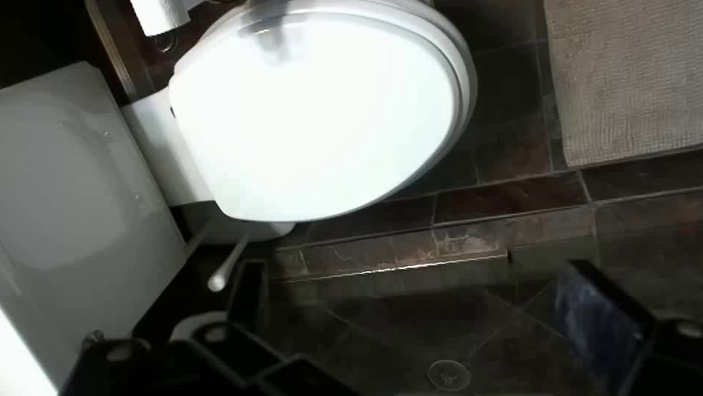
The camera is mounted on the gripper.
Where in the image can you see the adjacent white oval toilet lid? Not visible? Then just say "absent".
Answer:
x=311, y=111
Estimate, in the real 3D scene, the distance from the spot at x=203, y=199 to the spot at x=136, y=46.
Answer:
45.3 cm
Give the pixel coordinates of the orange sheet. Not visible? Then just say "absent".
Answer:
absent
